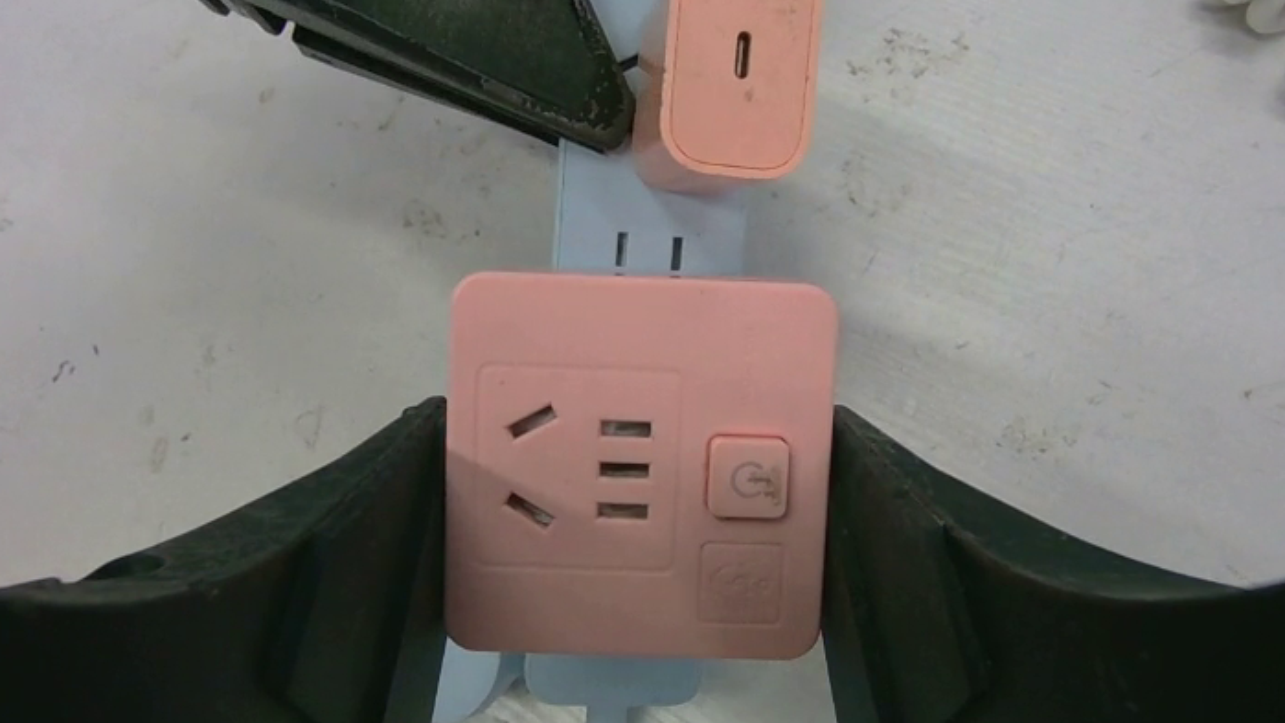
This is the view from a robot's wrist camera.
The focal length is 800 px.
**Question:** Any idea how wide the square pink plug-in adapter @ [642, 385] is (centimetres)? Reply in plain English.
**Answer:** It measures about 5.6 centimeters.

